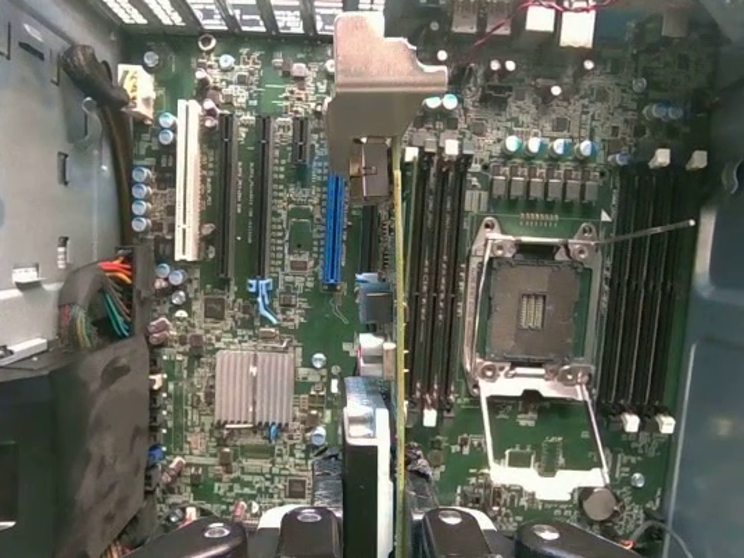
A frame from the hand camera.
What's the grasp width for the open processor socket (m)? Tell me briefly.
Somewhere near 0.077m.
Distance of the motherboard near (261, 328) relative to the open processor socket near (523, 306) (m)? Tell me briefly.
About 0.151m, straight-line.
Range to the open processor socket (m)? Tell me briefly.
0.313m.
